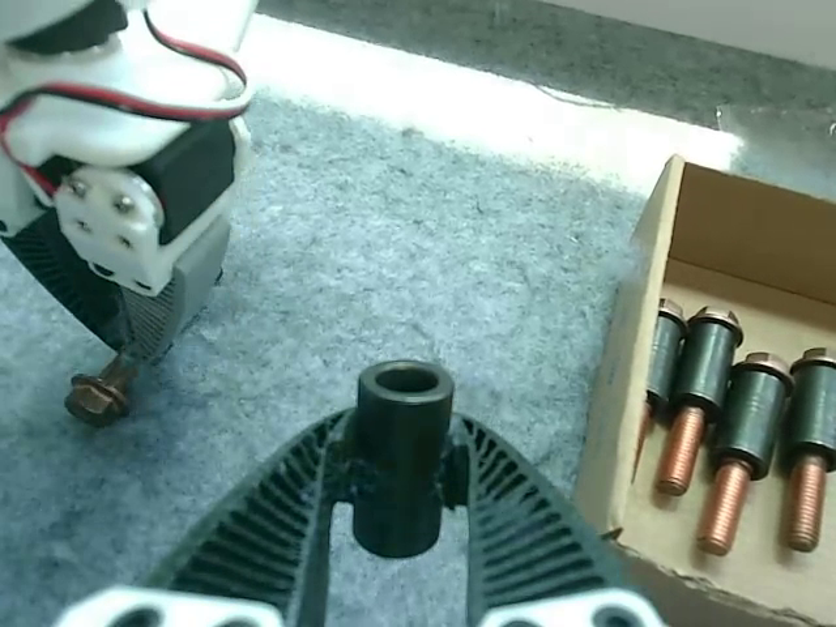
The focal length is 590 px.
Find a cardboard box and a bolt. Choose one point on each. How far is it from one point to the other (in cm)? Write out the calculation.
Cardboard box: pixel (741, 244), depth ≈ 24.4 cm
Bolt: pixel (97, 401), depth ≈ 18.8 cm
Difference in the image plane ≈ 24.0 cm
Depth difference = 24.4 − 18.8 = 5.6 cm
Total distance = √(difference in the image plane² + depth difference²) = √(24.0² + 5.6²) = 24.6 cm
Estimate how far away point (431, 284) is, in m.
0.24
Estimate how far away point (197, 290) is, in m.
0.17
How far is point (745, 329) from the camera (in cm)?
23.9
